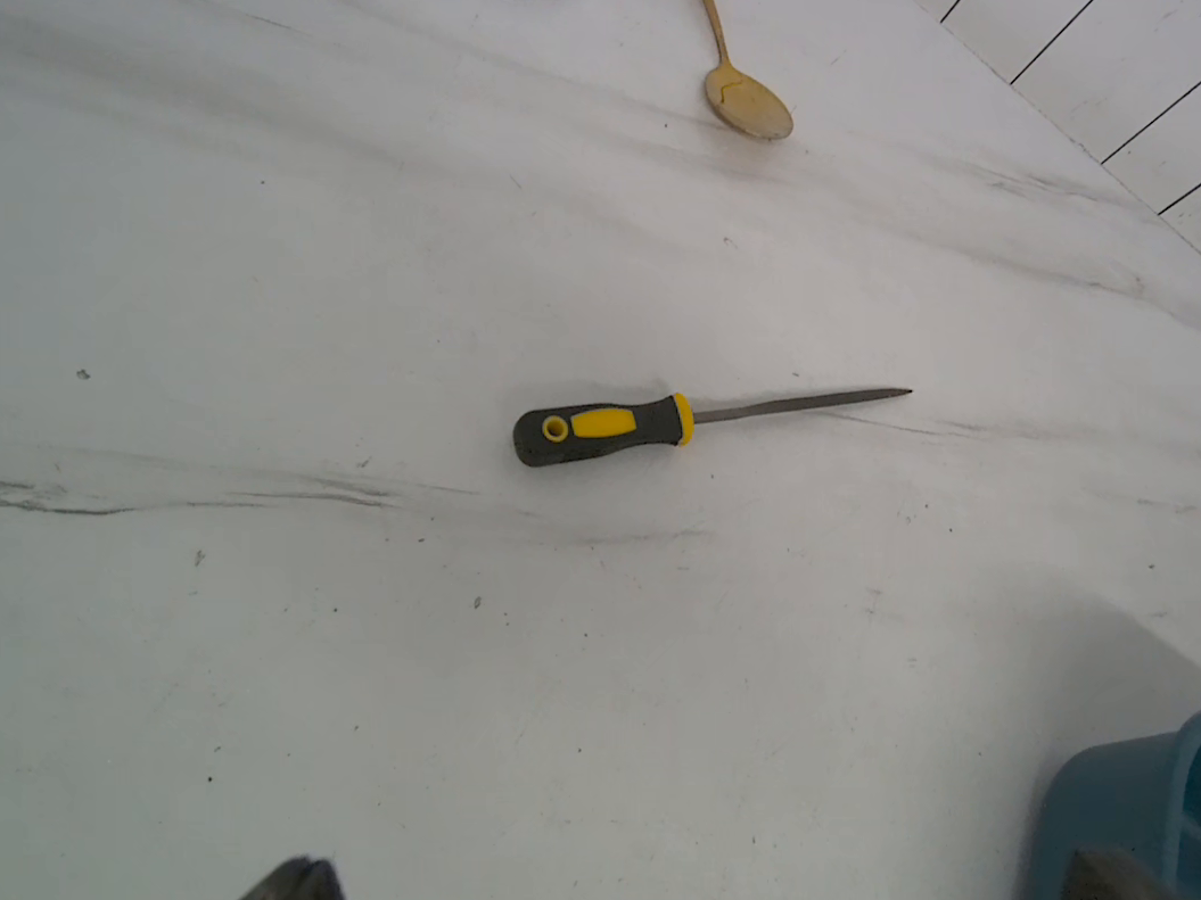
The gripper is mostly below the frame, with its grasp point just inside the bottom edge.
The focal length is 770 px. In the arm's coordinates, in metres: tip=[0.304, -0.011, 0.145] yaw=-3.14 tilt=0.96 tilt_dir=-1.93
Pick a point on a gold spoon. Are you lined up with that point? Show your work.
Gold spoon: at (745, 104)
Spot straight below the gripper: (454, 840)
Error right in the image ≈ 0.092 m
Error up in the image ≈ 0.271 m
Image right, in the arm's axes = (cos(yaw), sin(yaw)) = (cos(-3.14), sin(-3.14)) = (-1.000, -0.002)
Image up, in the arm's axes = (-sin(yaw), cos(yaw)) = (0.002, -1.000)
Move = error right · image right + error up · image up = 0.092 · (-1.000, -0.002) + 0.271 · (0.002, -1.000) = (-0.091, -0.271) m
New position = tip + move = (0.304, -0.011) + (-0.091, -0.271) = (0.213, -0.282) m
Distance to move = √((-0.091)² + (-0.271)²) = 0.286 m
Lined up (within 0.02 m)? 0.286 ≥ 0.02, so no
